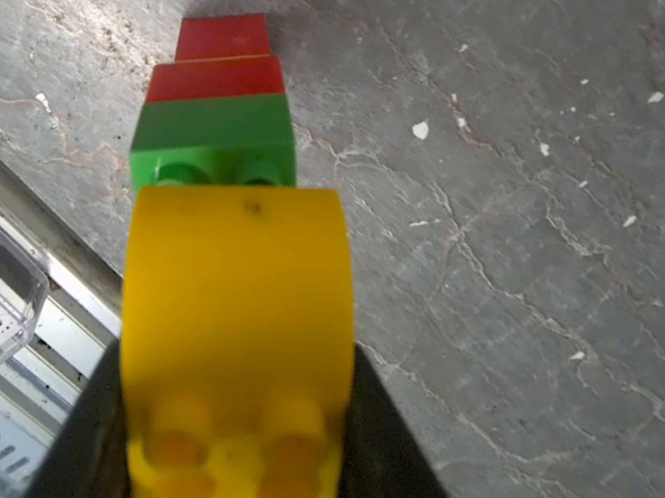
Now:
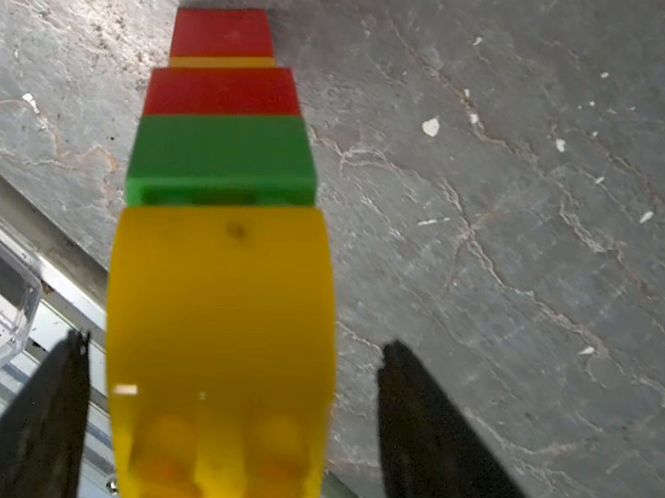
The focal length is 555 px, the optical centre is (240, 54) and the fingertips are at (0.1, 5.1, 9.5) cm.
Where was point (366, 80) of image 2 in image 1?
[359, 83]
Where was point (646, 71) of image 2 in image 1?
[623, 78]
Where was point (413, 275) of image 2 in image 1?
[406, 276]
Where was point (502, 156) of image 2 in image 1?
[489, 159]
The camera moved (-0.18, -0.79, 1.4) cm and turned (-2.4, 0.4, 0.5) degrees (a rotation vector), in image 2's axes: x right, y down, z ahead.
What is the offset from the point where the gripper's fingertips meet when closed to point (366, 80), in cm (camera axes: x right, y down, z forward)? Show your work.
Match in image 1: (359, 83)
Lens distortion: small
Corrected for the turn = (359, 83) rotated by (2.4, -0.4, -0.5) degrees = (355, 59)
Parallax in y = 59 − 80 = -21 px
Pixels from centre = 59 − 54 = 5 px
Depth = (focal length × move down − pixels from centre × move ahead) / parallax = (555 × (-0.79) − 5 × 1.4) / (-21) = (-438.45 − 7) / (-21) = -445.45 / (-21) = 21.2 cm
Right of the camera = (x − centre x) × depth / focal length = (366 − 240) × 21.2 / 555 = 4.8 cm
Down from the camera = (y − centre y) × depth / focal length = (80 − 54) × 21.2 / 555 = 1.0 cm
From the fingertips = (right, down, depth) − fingertips = (4.8, 1.0, 21.2) − (0.1, 5.1, 9.5) = (4.7, -4.1, 11.7) cm
Between the fingers? no
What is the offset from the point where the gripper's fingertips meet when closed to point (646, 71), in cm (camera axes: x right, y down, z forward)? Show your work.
Match in image 1: (623, 78)
Lens distortion: small
Corrected for the turn = (623, 78) rotated by (2.4, -0.4, -0.5) degrees = (617, 51)
Parallax in x = 617 − 646 = -29 px
Pixels from centre = 617 − 240 = 377 px
Depth = (focal length × move right − pixels from centre × move ahead) / parallax = (555 × (-0.18) − 377 × 1.4) / (-29) = (-99.9 − 527.8) / (-29) = -627.7 / (-29) = 21.6 cm
Right of the camera = (x − centre x) × depth / focal length = (646 − 240) × 21.6 / 555 = 15.8 cm
Down from the camera = (y − centre y) × depth / focal length = (71 − 54) × 21.6 / 555 = 0.7 cm
From the fingertips = (right, down, depth) − fingertips = (15.8, 0.7, 21.6) − (0.1, 5.1, 9.5) = (15.7, -4.4, 12.1) cm
Between the fingers? no
